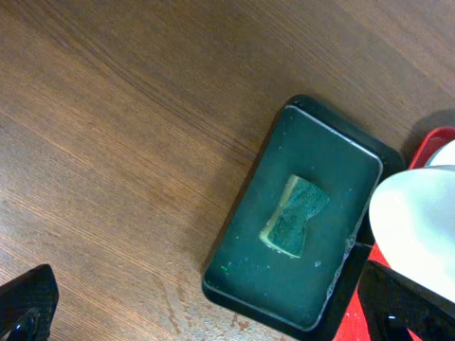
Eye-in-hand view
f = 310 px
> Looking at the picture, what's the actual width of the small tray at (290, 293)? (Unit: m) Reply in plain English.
0.191 metres wide.
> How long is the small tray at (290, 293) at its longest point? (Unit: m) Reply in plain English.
It comes to about 0.285 metres.
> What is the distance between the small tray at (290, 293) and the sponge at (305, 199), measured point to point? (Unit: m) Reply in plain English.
My estimate is 0.126 metres.
